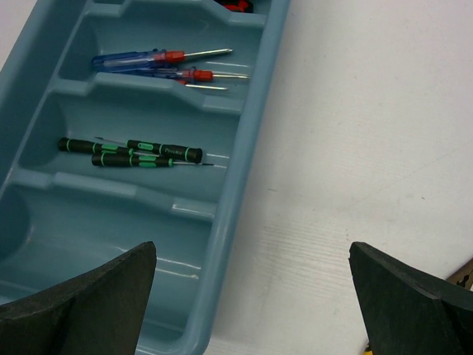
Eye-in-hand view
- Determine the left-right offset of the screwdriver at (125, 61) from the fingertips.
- Left by 0.159m
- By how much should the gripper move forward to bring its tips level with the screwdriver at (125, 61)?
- Approx. 0.320m
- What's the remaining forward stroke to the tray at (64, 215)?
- Approx. 0.154m
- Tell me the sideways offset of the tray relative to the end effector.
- Left by 0.215m
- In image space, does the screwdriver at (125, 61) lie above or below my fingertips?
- Above
